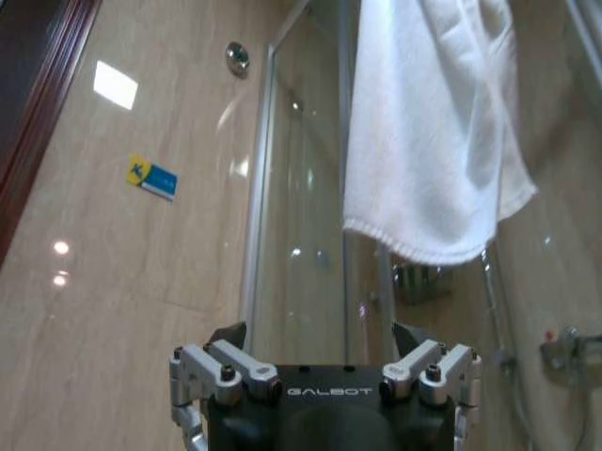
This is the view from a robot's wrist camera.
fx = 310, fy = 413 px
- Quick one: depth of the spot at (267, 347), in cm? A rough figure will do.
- ~86 centimeters
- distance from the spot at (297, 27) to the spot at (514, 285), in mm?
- ~1095 millimeters
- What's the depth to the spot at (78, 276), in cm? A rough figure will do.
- ~65 centimeters
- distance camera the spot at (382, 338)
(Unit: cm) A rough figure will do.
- ~54 centimeters
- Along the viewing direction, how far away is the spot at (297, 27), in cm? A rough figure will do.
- ~114 centimeters
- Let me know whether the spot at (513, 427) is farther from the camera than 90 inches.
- No
